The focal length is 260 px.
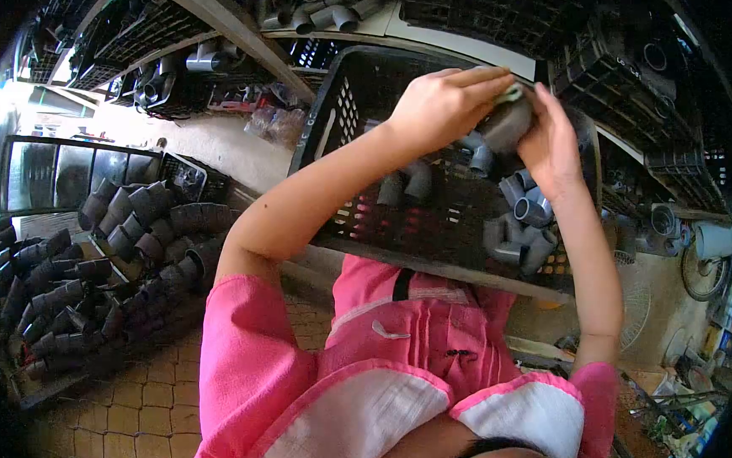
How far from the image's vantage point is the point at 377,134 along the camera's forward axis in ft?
0.858

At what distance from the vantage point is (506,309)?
0.451 metres

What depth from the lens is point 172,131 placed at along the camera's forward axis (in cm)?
132.6

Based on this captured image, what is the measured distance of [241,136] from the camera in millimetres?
1215

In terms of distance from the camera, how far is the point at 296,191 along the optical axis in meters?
0.256

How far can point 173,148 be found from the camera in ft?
4.452

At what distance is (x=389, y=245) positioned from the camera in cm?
46.9

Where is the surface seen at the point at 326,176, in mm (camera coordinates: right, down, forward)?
(-40, -54, 260)

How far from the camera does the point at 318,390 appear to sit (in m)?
0.149

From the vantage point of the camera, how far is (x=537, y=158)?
0.248 metres
